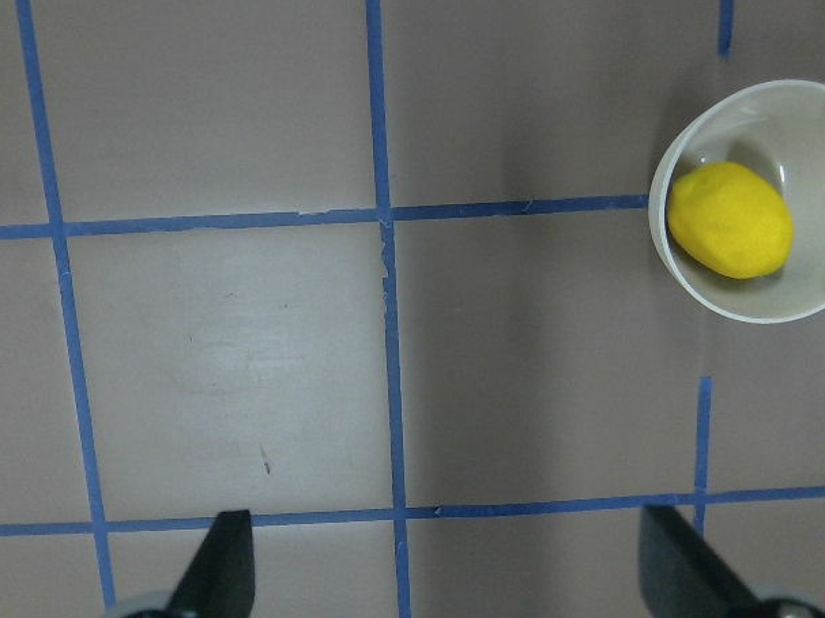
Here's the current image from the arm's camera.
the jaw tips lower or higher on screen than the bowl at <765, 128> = lower
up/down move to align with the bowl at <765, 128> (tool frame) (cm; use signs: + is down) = -14.1
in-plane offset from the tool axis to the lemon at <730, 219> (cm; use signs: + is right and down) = [20.1, -7.7]
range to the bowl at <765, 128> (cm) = 44.4
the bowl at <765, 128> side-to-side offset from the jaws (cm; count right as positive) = 24.8
